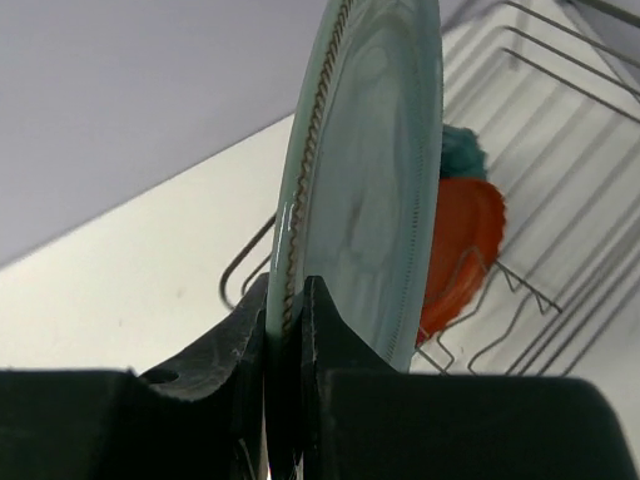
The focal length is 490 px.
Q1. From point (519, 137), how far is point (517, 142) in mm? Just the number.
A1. 6

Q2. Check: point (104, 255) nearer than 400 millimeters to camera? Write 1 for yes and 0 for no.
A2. 0

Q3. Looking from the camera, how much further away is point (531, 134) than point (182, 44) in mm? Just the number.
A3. 70

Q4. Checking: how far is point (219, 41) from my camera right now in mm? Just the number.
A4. 452

